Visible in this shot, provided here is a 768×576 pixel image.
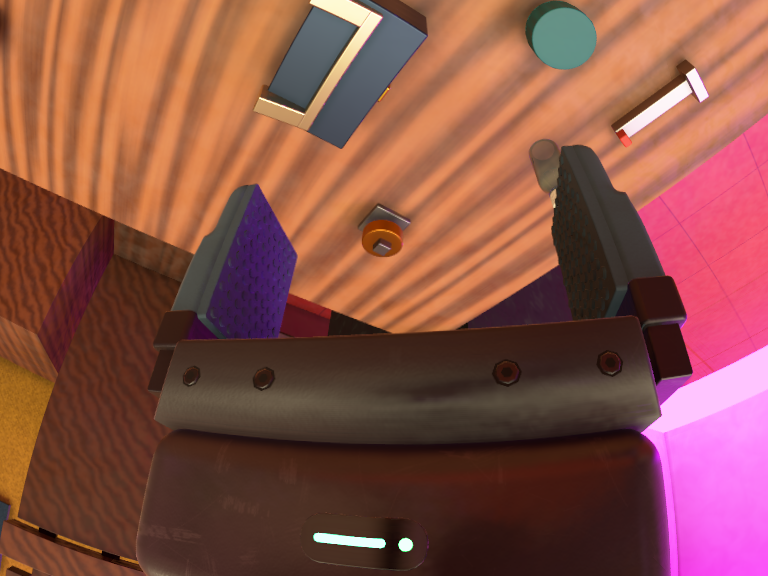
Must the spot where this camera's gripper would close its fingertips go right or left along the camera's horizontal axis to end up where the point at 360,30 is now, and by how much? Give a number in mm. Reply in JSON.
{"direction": "left", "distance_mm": 27}

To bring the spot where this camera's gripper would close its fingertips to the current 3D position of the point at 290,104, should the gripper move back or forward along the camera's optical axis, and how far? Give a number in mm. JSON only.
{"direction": "forward", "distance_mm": 192}

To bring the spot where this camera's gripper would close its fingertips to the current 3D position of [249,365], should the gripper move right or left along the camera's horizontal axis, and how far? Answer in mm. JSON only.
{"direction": "left", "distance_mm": 35}

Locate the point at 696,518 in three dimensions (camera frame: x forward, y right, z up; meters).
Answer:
(3.257, 3.858, -2.845)

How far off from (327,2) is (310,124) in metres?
0.118

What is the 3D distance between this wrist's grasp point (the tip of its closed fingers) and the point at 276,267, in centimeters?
5.1

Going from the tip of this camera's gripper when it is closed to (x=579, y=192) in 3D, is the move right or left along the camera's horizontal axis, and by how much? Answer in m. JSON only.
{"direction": "right", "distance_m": 0.041}

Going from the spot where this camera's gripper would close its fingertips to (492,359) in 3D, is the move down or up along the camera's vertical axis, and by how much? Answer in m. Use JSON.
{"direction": "down", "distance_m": 0.039}

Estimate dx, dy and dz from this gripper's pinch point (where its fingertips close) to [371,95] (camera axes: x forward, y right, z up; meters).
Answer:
(0.188, -0.020, 0.138)

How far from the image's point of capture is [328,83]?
300 millimetres

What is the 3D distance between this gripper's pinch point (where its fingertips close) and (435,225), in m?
0.403

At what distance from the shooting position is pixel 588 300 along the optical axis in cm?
9.4

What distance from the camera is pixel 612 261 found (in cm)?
7.7

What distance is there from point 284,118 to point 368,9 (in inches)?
4.90

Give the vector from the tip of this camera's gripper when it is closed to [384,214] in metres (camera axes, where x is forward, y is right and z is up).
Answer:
(0.374, -0.008, 0.066)

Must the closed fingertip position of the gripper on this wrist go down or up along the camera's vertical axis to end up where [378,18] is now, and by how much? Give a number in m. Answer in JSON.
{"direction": "up", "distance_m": 0.175}

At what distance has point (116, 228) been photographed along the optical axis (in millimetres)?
941

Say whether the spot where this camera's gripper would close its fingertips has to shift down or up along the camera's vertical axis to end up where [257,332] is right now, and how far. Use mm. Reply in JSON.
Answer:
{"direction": "down", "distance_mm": 41}

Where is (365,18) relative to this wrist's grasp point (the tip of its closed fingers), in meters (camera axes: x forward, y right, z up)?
(0.124, -0.023, 0.175)
